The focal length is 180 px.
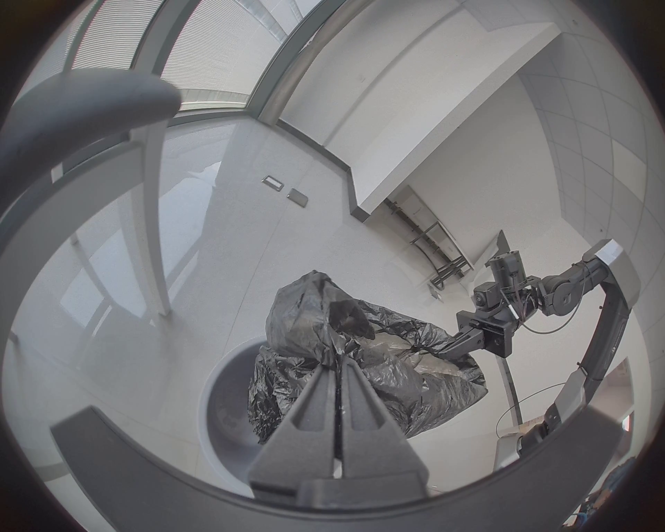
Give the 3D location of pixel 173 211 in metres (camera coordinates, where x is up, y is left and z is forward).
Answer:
(0.220, 0.626, 0.546)

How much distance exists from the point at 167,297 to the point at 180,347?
15.0 centimetres

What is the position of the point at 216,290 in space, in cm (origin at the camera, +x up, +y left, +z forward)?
(-7.6, 37.3, 52.2)

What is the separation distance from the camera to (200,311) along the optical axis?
0.451 m

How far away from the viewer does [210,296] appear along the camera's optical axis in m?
0.498

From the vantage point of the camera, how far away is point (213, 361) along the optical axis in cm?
39.9

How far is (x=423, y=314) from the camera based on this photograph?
4.338 feet

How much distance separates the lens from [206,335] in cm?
42.7

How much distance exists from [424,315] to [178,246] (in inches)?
61.53

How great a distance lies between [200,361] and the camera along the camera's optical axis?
1.233ft

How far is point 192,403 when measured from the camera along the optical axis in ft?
0.986

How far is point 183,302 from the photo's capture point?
430 millimetres

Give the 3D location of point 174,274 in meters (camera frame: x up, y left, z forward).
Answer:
(-0.023, 0.490, 0.450)

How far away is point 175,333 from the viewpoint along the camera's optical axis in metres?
0.371
